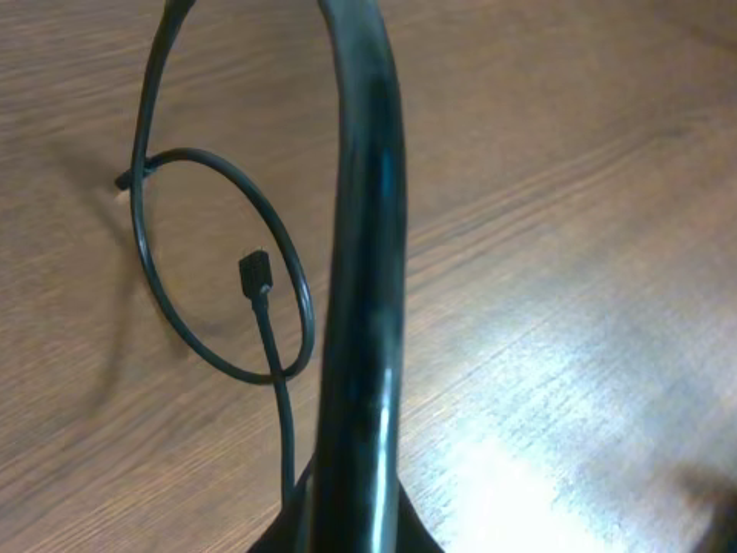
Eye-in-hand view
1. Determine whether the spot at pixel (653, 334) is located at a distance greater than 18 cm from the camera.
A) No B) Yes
B
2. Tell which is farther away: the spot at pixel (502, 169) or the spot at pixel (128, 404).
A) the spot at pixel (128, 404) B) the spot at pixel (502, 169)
B
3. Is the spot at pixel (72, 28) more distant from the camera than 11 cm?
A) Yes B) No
A
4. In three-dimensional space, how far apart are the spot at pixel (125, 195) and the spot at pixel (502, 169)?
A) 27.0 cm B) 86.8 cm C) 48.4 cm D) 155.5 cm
A
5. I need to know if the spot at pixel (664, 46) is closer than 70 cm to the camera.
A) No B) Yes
B
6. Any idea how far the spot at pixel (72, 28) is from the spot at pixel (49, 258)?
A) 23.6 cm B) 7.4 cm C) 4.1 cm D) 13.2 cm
D
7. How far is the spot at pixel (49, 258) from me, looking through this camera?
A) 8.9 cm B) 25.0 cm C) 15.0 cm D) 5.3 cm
B
